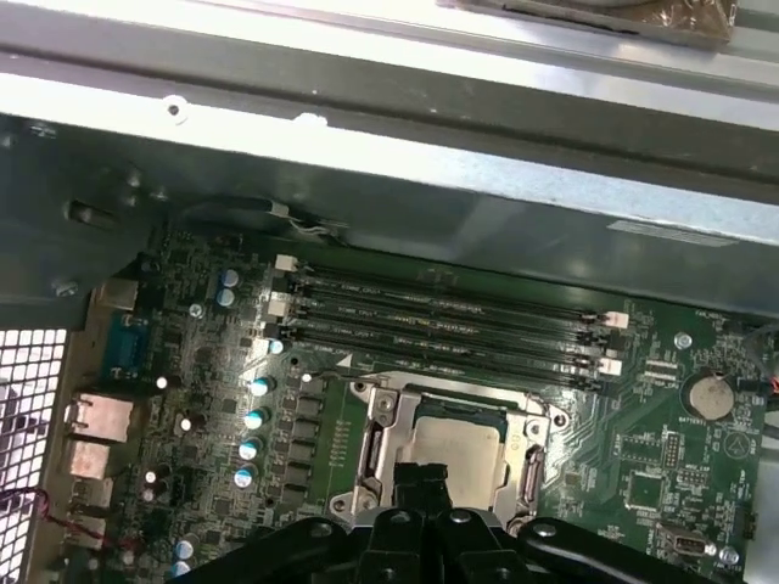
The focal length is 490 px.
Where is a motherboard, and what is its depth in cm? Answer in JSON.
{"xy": [282, 370], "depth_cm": 22.5}
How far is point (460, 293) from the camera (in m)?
0.226
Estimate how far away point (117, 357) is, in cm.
21.5
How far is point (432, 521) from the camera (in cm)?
11.7
